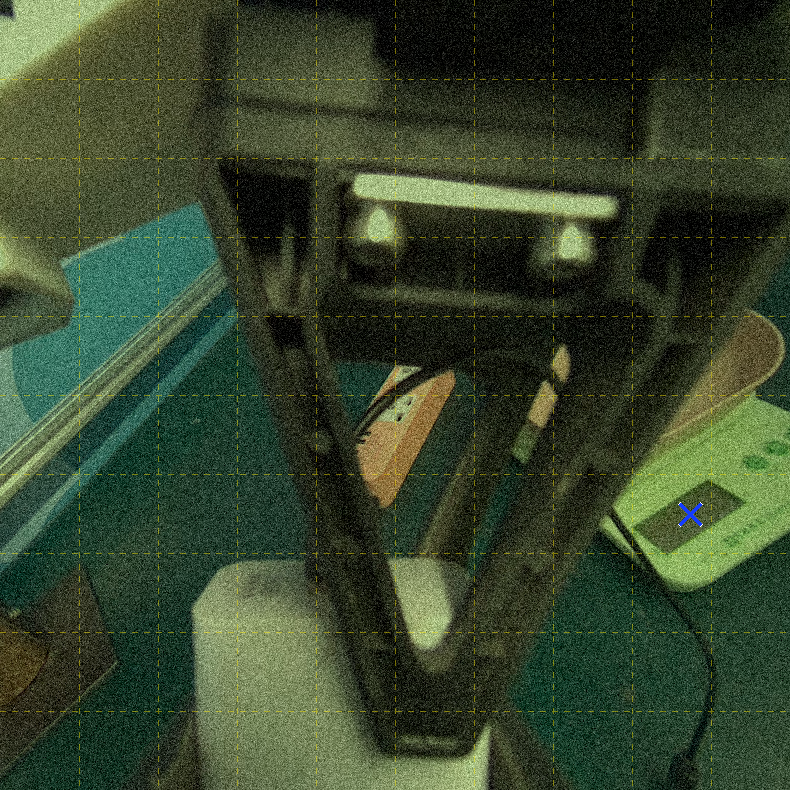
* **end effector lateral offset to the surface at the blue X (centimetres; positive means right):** +19.0
